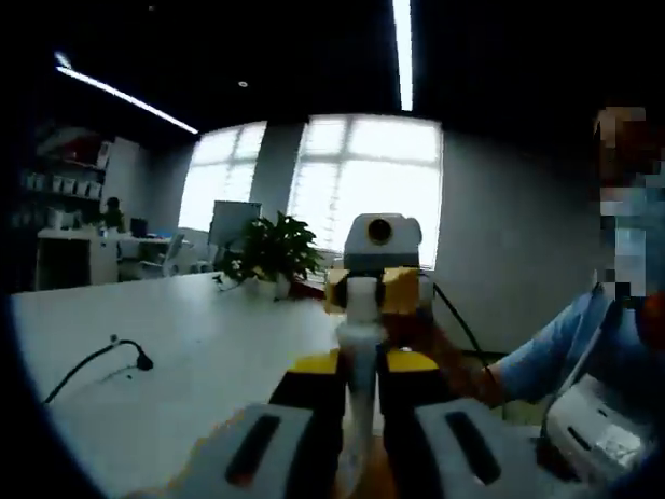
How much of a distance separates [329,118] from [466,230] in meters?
2.198

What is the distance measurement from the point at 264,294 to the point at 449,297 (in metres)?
1.960

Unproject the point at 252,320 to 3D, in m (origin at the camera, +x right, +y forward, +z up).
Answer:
(-0.253, 0.655, -0.219)

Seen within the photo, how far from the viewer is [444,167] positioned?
2152mm

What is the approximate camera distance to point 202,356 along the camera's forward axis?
0.386 m

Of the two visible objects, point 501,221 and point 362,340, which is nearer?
point 362,340

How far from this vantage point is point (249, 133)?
301.1 cm

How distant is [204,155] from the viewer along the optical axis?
331.3 cm

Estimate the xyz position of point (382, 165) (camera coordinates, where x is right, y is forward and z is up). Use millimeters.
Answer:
(559, 2460, 977)

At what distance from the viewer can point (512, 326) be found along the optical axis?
1.814 metres

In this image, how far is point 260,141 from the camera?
293.2cm

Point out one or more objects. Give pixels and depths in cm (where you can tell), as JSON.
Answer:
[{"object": "thin black cable", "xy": [92, 356]}, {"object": "potted green plant", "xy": [271, 253], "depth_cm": 90.3}, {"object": "broad white table", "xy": [201, 345], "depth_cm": 42.8}]

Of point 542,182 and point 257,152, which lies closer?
point 542,182

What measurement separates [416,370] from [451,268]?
2358 millimetres

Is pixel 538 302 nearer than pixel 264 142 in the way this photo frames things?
Yes

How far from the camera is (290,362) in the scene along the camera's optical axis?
17.66 inches

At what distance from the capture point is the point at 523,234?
181.3 centimetres

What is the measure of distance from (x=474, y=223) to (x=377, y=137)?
4.954 feet
